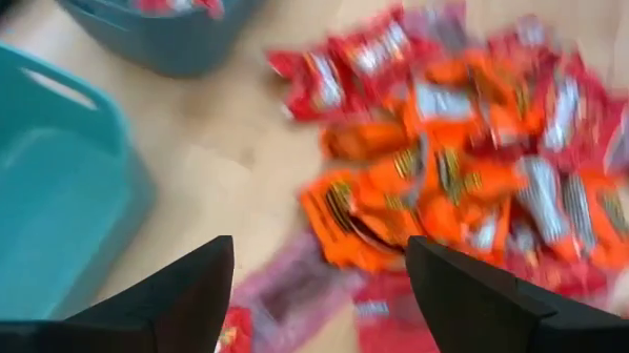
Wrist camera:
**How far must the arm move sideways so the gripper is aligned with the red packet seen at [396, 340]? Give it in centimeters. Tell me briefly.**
Roughly 5.1 centimeters right.

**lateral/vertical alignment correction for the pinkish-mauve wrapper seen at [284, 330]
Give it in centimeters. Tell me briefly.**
Just 1.7 centimeters left and 10.0 centimeters down.

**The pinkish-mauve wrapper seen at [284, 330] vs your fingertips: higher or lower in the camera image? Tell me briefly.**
In the camera image, the pinkish-mauve wrapper seen at [284, 330] appears lower than the fingertips.

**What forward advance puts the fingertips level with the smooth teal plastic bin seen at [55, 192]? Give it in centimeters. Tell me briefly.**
12.9 centimeters.

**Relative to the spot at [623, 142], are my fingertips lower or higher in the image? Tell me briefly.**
In the image, the fingertips appear lower than the spot at [623, 142].

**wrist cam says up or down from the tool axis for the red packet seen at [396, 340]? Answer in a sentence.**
Nudge it down.

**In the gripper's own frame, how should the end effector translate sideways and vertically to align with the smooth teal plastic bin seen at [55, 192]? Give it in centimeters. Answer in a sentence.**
Shift 18.2 centimeters left and 2.6 centimeters down.

